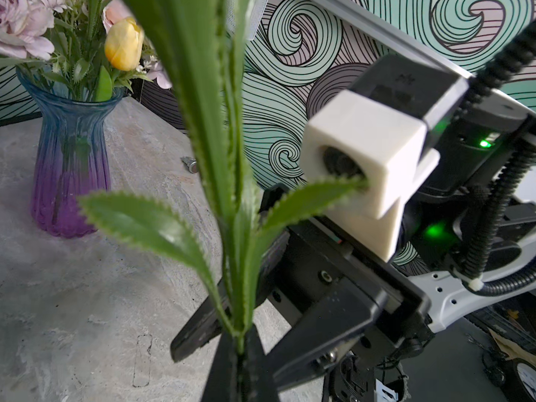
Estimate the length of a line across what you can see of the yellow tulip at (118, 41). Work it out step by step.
True size ≈ 3.2 cm
Edges: (106, 39), (141, 46)
Size in the image = √((141 − 106)² + (46 − 39)²) = 36 px
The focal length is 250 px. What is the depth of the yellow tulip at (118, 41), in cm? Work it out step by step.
Depth = focal length × true size / size in the image = 250 × 3.2 / 36 = 22.2 cm
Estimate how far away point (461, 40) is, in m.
0.47
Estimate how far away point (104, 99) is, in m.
0.28
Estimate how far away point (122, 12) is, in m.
0.25
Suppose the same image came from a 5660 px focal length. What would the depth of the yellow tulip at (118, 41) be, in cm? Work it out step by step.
Depth = focal length × true size / size in the image = 5660 × 3.2 / 36 = 503.1 cm
